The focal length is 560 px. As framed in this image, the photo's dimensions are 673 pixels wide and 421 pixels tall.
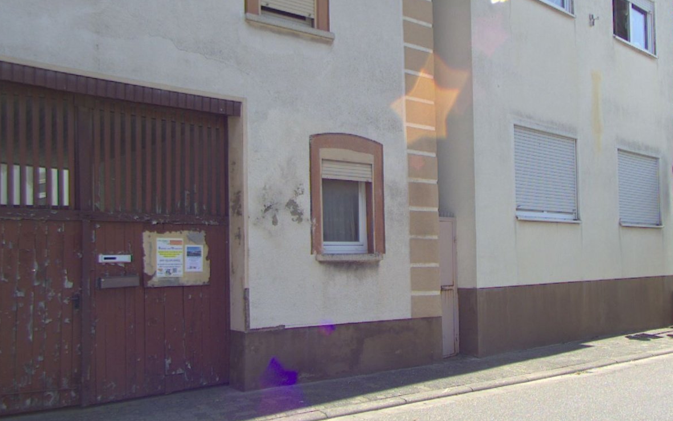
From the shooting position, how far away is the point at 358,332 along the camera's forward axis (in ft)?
24.0

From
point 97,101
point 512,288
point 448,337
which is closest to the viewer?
point 97,101

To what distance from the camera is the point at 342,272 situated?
7.25 m

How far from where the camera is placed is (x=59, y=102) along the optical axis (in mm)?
6041

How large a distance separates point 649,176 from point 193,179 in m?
10.2

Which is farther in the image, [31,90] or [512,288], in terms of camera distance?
[512,288]

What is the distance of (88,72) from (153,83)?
0.63 metres

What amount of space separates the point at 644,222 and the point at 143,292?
10498 mm

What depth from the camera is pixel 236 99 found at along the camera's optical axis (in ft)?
21.9

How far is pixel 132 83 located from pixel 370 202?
3.20 meters

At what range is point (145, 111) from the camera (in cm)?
649

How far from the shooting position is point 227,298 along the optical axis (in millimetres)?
6712

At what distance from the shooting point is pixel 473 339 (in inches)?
330

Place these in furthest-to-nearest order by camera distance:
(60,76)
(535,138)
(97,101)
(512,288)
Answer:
(535,138)
(512,288)
(97,101)
(60,76)

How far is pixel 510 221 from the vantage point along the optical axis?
904cm

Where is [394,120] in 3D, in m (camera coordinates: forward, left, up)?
(7.86, -0.81, 1.21)

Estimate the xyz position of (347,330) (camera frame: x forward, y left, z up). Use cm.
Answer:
(721, -16, -150)

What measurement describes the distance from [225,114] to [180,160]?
2.46 feet

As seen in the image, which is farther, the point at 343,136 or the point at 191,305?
the point at 343,136

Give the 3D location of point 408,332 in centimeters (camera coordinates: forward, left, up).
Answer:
(775, -102, -164)

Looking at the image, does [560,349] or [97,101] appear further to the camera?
[560,349]

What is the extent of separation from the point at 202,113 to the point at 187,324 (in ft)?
8.26

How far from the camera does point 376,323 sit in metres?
7.49
